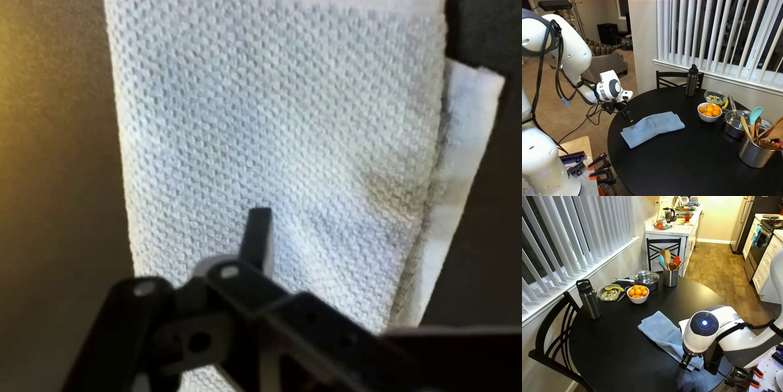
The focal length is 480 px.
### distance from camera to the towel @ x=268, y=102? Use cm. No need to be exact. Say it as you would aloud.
twenty-one centimetres

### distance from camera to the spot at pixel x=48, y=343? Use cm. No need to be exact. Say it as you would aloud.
forty centimetres

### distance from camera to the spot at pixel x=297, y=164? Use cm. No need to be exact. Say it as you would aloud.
twenty-two centimetres

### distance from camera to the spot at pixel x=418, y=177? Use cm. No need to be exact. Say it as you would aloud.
twenty centimetres

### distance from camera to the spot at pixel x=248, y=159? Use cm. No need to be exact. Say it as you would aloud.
twenty-three centimetres

